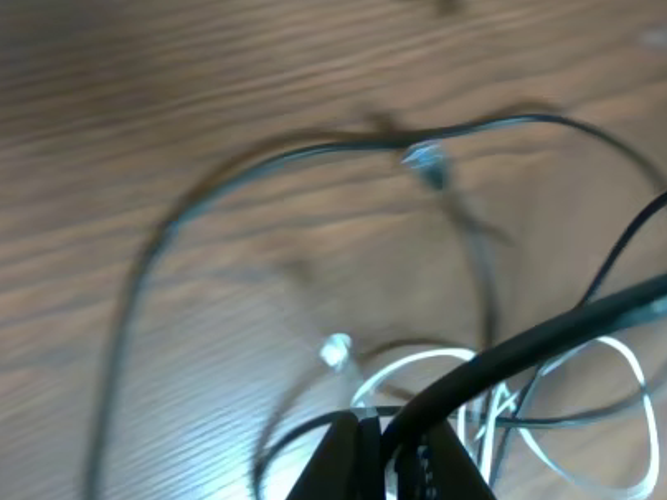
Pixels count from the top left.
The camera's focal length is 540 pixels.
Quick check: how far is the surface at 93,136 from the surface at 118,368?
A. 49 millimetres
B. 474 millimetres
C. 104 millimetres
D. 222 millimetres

C

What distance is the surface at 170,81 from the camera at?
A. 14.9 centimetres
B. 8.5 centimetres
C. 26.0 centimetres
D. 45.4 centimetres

C

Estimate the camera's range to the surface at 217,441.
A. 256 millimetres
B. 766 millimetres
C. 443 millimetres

A

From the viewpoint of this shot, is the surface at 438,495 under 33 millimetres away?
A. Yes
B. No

B

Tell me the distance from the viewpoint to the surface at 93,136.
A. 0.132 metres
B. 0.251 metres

B

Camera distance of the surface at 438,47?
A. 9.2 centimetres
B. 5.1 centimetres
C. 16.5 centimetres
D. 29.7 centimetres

D

